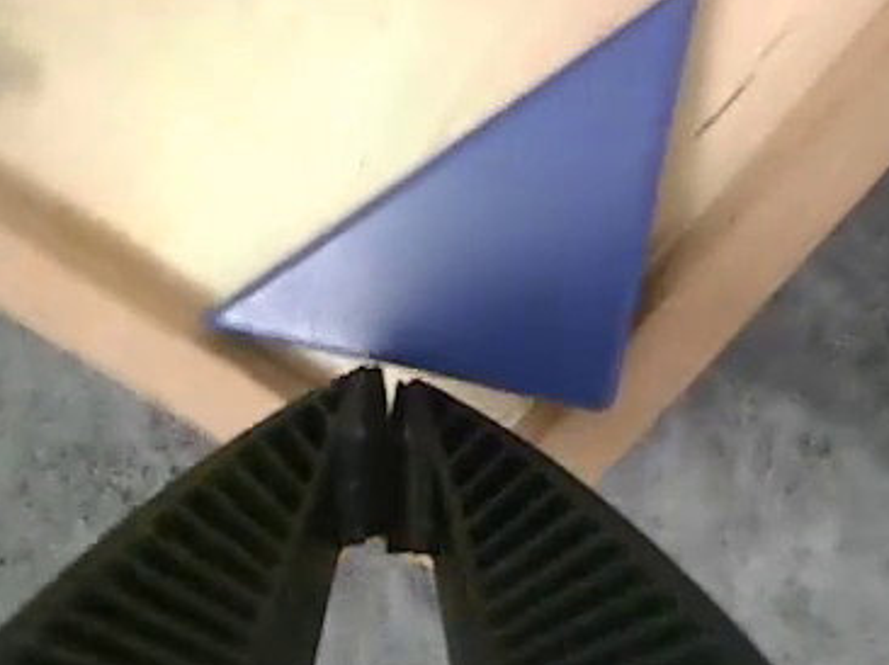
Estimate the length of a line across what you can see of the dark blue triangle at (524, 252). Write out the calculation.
Physical size ~ 3.4 cm
Edge pixels: (451, 146), (618, 388)
Size in the image = sqrt((618 - 451)**2 + (388 - 146)**2) = 294 px
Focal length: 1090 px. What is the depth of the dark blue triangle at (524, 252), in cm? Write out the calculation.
Depth = focal length * physical size / size in the image = 1090 * 3.4 / 294 = 12.6 cm
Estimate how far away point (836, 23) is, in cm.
12.1
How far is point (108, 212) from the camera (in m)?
0.13
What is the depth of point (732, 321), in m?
0.12
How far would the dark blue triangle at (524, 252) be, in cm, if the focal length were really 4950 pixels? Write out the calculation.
Depth = focal length * physical size / size in the image = 4950 * 3.4 / 294 = 57.2 cm
